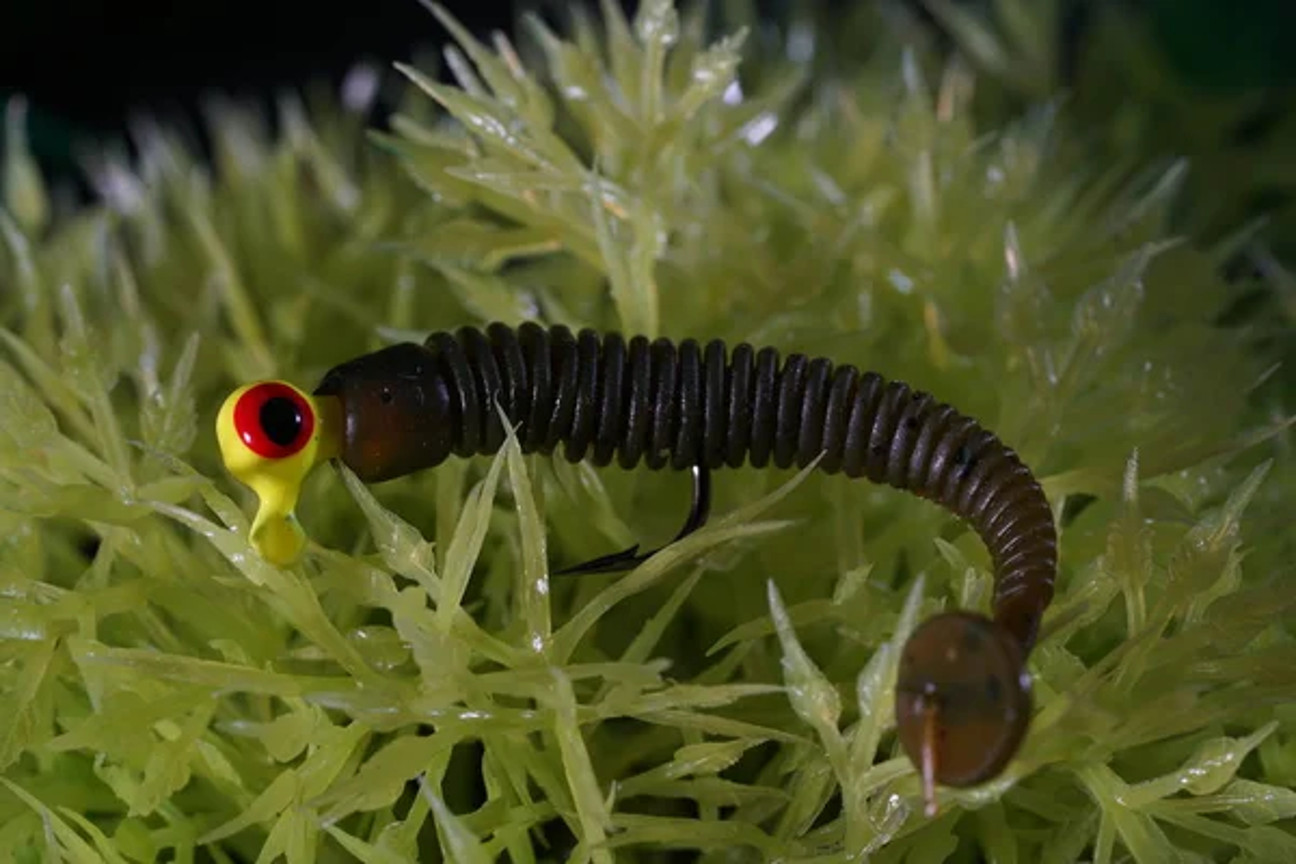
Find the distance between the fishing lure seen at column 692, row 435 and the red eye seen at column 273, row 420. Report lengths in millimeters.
23
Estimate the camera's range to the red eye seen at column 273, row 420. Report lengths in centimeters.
10
